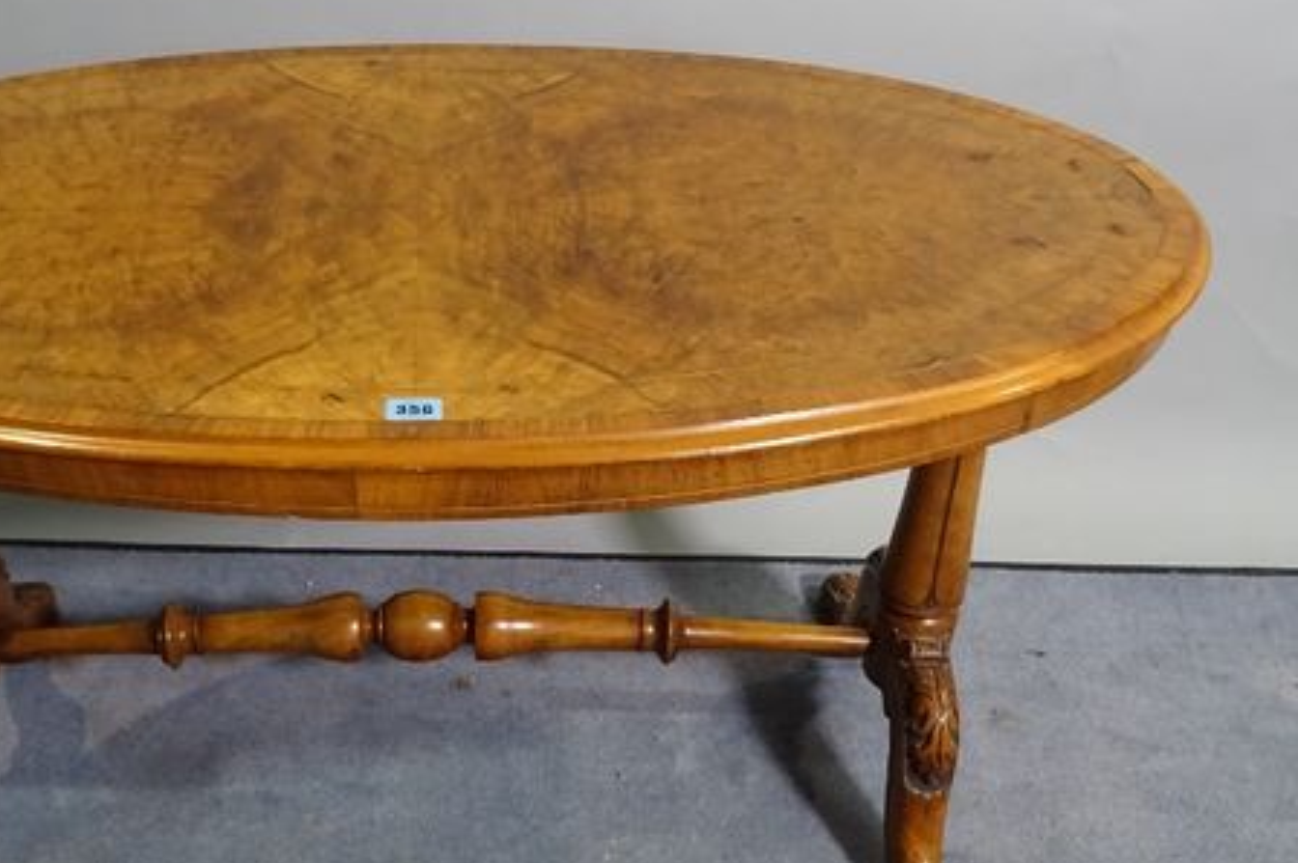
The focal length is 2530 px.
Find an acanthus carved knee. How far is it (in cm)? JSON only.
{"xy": [925, 708], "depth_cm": 176.3}
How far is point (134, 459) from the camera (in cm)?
138.8
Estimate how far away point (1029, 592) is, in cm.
219.8
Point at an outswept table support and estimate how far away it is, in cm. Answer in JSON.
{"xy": [919, 696], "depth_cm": 177.1}
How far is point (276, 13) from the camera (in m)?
2.04
